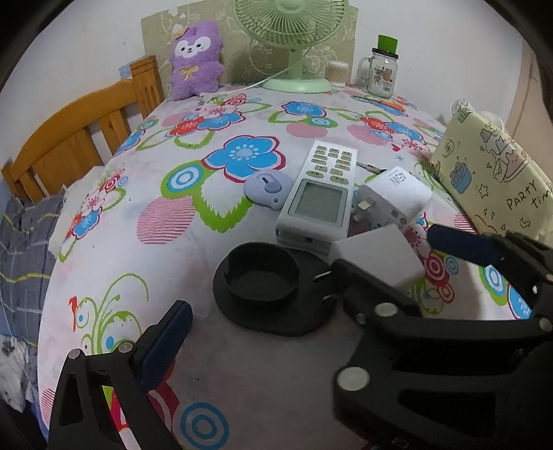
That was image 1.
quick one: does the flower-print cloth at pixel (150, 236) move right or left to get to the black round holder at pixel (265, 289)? right
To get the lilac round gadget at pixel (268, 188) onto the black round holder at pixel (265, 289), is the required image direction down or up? down
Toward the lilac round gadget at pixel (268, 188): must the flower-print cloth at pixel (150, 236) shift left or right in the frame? right
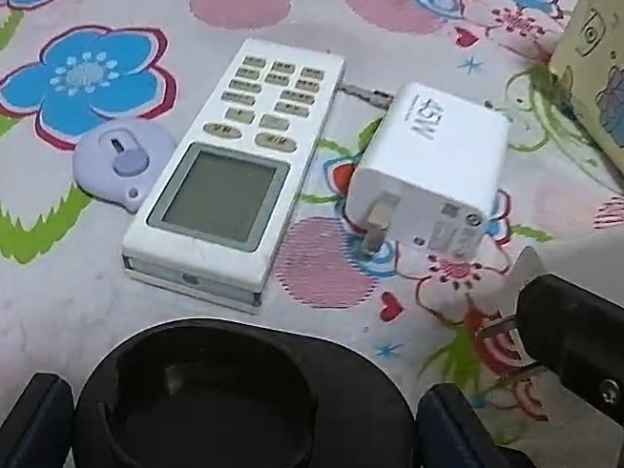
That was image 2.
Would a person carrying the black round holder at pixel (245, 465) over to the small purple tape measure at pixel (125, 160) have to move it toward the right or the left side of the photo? left
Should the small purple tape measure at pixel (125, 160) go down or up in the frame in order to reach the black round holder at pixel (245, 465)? down
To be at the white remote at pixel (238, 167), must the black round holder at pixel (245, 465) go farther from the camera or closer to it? farther
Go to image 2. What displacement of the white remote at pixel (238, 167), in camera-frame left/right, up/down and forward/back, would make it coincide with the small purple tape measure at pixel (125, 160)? 40 mm to the left; 4 mm up; 13 mm forward
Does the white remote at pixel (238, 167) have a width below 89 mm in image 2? yes
